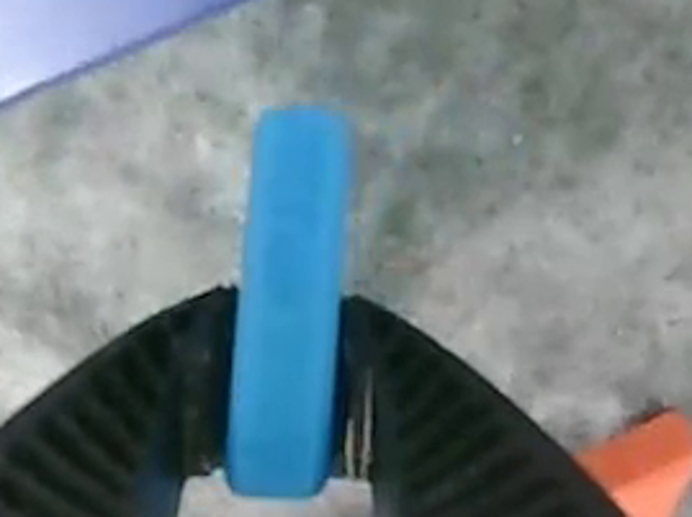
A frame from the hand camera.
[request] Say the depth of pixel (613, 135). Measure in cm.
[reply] ~12.8 cm.
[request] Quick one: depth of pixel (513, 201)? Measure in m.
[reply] ~0.133 m.
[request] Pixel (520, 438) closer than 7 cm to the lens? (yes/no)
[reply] No.
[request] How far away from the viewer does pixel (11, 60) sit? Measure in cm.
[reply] ~11.6 cm.
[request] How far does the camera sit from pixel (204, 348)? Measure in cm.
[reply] ~11.5 cm.
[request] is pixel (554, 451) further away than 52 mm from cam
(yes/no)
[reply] Yes.
